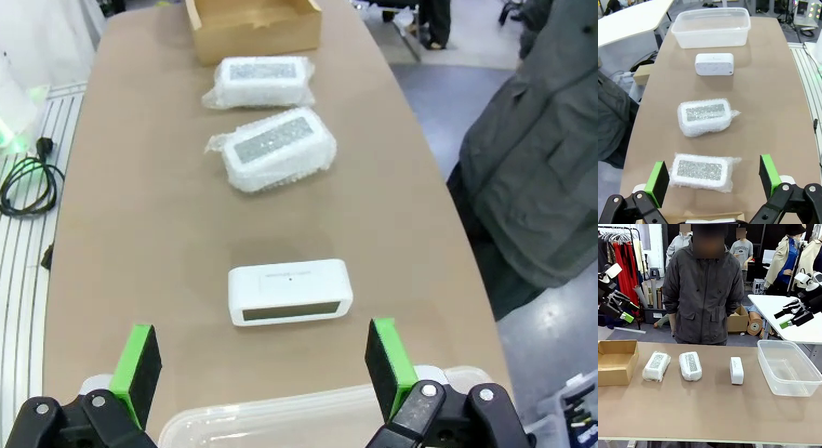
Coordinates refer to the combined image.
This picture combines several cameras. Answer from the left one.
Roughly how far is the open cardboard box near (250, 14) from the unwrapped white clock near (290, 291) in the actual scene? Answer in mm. Best guess: 674 mm.
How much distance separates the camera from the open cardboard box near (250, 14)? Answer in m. Close to 0.810 m.
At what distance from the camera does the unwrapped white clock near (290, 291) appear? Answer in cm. 41.1 cm from the camera.
